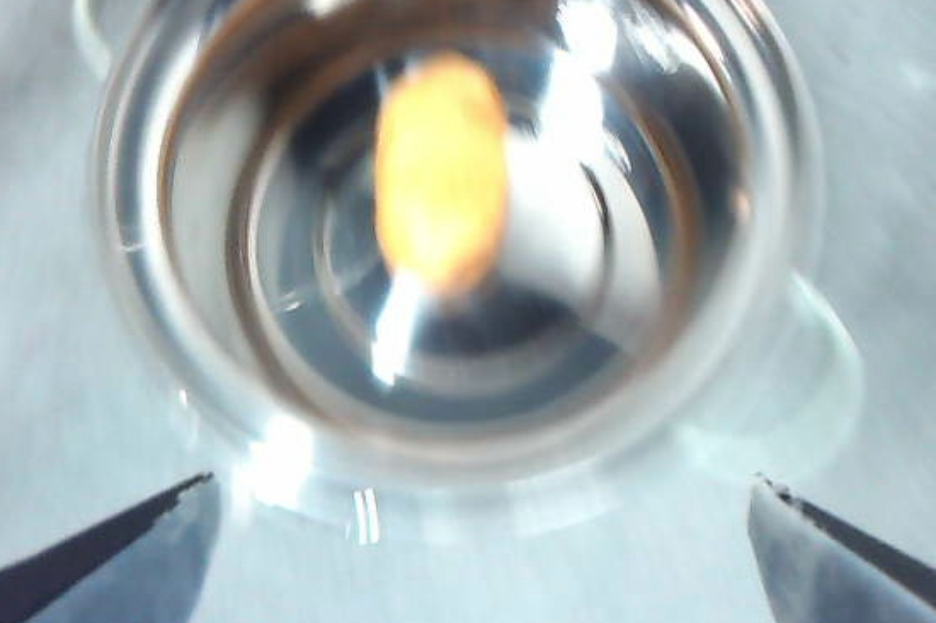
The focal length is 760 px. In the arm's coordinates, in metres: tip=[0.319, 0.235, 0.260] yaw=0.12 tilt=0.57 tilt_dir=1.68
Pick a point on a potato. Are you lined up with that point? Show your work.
Potato: pixel (441, 171)
Spot straight below the gripper: (492, 496)
Offset right in the image: about -0.021 m
Offset up in the image: about 0.117 m
Image right, in the arm's axes = (cos(yaw), sin(yaw)) = (cos(0.12), sin(0.12)) = (0.993, 0.120)
Image up, in the arm's axes = (-sin(yaw), cos(yaw)) = (-0.120, 0.993)
Move = offset right * image right + offset up * image up = -0.021 * (0.993, 0.120) + 0.117 * (-0.120, 0.993) = (-0.035, 0.114) m
Goal = tip + move = (0.319, 0.235) + (-0.035, 0.114) = (0.284, 0.349) m
Length of the move = sqrt((-0.035)^2 + 0.114^2) = 0.119 m
Lined up (within 0.02 m)? 0.119 >= 0.02, so no
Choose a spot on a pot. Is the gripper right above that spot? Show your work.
Pot: pixel (325, 315)
Spot straight below the gripper: (492, 496)
Offset right in the image: about -0.075 m
Offset up in the image: about 0.079 m
Image right, in the arm's axes = (cos(yaw), sin(yaw)) = (cos(0.12), sin(0.12)) = (0.993, 0.120)
Image up, in the arm's axes = (-sin(yaw), cos(yaw)) = (-0.120, 0.993)
Move = offset right * image right + offset up * image up = -0.075 * (0.993, 0.120) + 0.079 * (-0.120, 0.993) = (-0.084, 0.069) m
Goal = tip + move = (0.319, 0.235) + (-0.084, 0.069) = (0.235, 0.304) m
Length of the move = sqrt((-0.084)^2 + 0.069^2) = 0.109 m
Lined up (within 0.02 m)? 0.109 >= 0.02, so no
